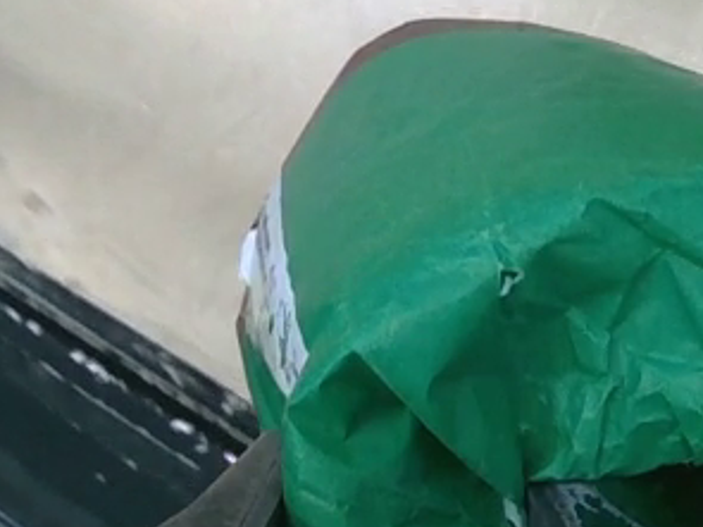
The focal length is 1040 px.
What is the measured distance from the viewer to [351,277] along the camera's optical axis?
0.123 meters

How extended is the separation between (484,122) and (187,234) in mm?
190

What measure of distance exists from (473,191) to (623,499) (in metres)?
0.039

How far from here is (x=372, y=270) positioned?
4.78 inches

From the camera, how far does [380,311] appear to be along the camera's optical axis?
0.116 m

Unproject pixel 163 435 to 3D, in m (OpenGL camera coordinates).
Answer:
(-0.056, -0.052, -0.324)

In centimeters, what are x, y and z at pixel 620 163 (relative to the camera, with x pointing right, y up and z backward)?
(3.2, 1.2, -12.0)

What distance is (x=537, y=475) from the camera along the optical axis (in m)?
0.115

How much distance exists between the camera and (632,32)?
0.870 feet

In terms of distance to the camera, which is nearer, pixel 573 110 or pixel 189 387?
pixel 573 110

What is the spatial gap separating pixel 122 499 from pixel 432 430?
0.777ft

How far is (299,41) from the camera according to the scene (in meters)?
0.298

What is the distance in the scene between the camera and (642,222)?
114mm

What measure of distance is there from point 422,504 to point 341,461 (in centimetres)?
1.0

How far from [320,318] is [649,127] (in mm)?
47

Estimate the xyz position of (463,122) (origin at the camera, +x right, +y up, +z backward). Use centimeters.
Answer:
(1.6, 1.9, -14.1)

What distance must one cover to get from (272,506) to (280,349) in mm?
23

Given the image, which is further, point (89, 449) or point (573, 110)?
point (89, 449)

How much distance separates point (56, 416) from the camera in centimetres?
33.6

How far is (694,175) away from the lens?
0.117 meters
